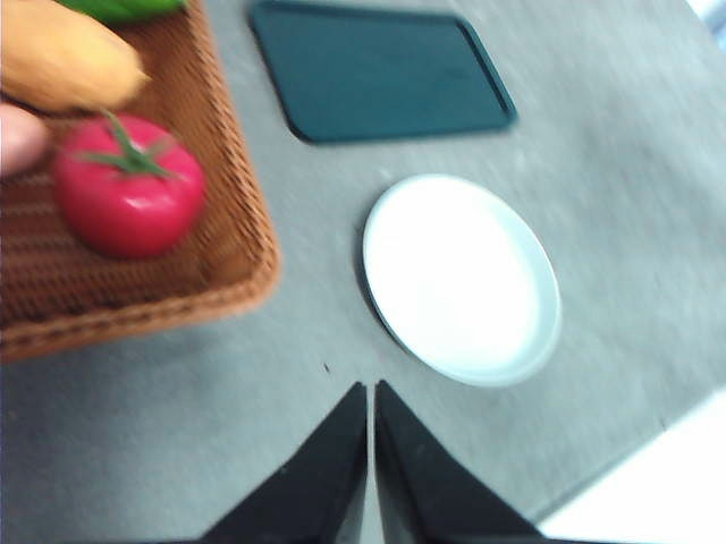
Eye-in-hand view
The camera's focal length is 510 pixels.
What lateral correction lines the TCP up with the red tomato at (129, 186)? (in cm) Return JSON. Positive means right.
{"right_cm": -12.8}
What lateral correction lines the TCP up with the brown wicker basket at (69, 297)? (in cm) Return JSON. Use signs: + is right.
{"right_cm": -17.9}
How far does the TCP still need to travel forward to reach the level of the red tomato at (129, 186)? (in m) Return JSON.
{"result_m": 0.166}
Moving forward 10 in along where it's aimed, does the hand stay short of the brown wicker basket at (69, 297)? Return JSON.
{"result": false}
